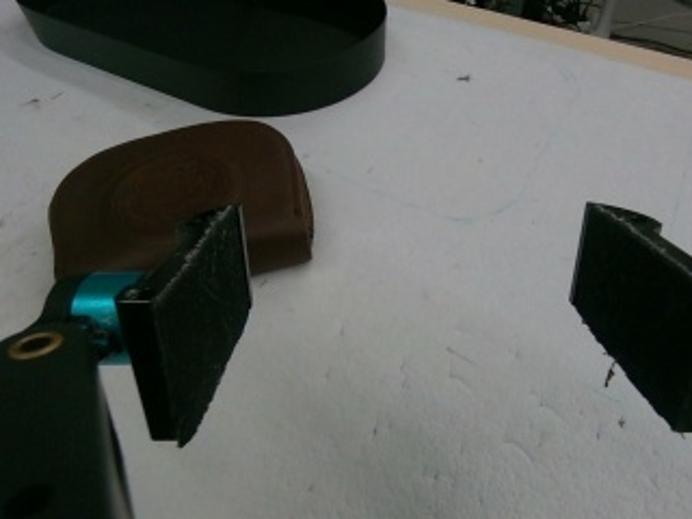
Operator: Which has the lower depth value, the spot at pixel x=381, y=152 or the spot at pixel x=658, y=489?
(A) the spot at pixel x=381, y=152
(B) the spot at pixel x=658, y=489
Robot: (B)
Operator: The spot at pixel x=221, y=72 further away than the spot at pixel x=565, y=312?
(A) No
(B) Yes
Robot: (B)
Operator: How far apart, point to point, are the spot at pixel x=587, y=94 and the spot at pixel x=565, y=312?
(A) 17.4cm
(B) 29.2cm
Robot: (A)
Operator: Compare the spot at pixel x=535, y=215 with the spot at pixel x=587, y=94: which one is closer to the camera?
(A) the spot at pixel x=587, y=94
(B) the spot at pixel x=535, y=215
Robot: (B)
Operator: Checking: how far is the spot at pixel x=132, y=191 from my camera right now?
(A) 52.7cm
(B) 84.6cm
(C) 32.8cm
(D) 20.5cm
Robot: (D)
